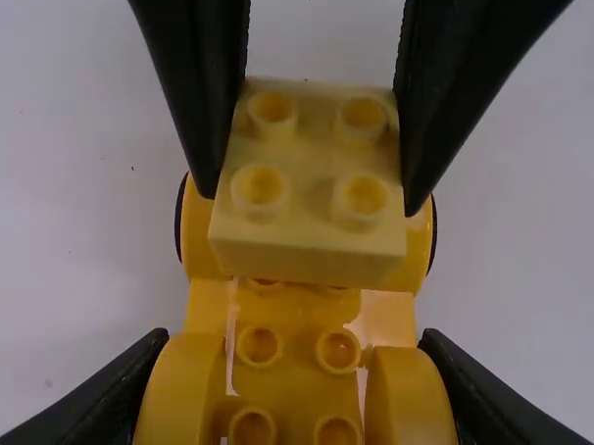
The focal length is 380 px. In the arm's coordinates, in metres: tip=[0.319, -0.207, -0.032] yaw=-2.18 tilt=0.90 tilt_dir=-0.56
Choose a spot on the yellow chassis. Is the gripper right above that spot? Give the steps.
Yellow chassis: pixel (297, 381)
Going straight down, the gripper lands at: (290, 352)
Error right in the image ≈ 0.002 m
Error up in the image ≈ -0.007 m
Image right, in the arm's axes = (cos(yaw), sin(yaw)) = (cos(-2.18), sin(-2.18)) = (-0.572, -0.820)
Image up, in the arm's axes = (-sin(yaw), cos(yaw)) = (0.820, -0.572)
Move = error right × image right + error up × image up = 0.002 × (-0.572, -0.820) + (-0.007) × (0.820, -0.572) = (-0.007, 0.002) m
Target = tip + move = (0.319, -0.207) + (-0.007, 0.002) = (0.312, -0.205) m
Length of the move = √((-0.007)² + 0.002²) = 0.007 m
Lined up (within 0.02 m)? 0.007 < 0.02, so yes
